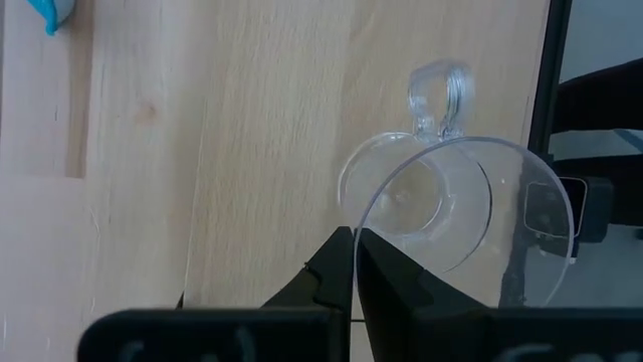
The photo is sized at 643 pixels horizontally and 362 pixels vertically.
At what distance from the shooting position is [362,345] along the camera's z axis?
25.6 centimetres

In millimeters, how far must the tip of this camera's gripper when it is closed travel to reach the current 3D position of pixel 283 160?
85

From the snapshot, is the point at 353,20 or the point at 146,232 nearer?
the point at 353,20

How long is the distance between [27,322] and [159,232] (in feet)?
0.305

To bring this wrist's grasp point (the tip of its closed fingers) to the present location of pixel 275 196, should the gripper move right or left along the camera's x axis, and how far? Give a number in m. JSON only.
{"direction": "left", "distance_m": 0.037}

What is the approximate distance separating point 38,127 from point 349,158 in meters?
0.184

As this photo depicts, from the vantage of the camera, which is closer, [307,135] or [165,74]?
[307,135]

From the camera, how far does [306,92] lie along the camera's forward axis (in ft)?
0.593

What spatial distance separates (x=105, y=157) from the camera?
0.201 metres

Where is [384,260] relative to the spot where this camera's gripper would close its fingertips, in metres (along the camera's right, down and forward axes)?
(0.005, -0.001, -0.030)

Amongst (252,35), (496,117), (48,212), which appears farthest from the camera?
(496,117)

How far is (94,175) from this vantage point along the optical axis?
0.656 feet

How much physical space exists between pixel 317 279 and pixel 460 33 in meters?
0.214

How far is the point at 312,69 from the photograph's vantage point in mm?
181

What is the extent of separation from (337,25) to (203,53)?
89 millimetres

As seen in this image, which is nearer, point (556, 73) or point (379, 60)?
point (379, 60)

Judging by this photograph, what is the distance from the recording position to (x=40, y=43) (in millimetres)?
187

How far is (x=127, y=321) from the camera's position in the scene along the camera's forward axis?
35 mm

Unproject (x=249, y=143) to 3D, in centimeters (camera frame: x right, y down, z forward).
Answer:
(-4.0, -2.3, 17.6)

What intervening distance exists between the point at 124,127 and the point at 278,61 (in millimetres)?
108

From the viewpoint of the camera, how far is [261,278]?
18.4cm

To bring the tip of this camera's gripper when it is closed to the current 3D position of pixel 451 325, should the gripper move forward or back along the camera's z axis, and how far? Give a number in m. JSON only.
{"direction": "back", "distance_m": 0.067}

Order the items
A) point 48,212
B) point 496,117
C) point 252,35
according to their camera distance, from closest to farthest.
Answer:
1. point 252,35
2. point 48,212
3. point 496,117

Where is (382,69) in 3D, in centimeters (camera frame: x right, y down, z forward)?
(3.4, -6.8, 19.1)

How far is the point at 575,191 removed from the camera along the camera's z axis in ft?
0.739

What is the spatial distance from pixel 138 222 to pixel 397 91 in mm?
183

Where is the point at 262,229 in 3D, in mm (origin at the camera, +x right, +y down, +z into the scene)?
(-34, 25, 182)
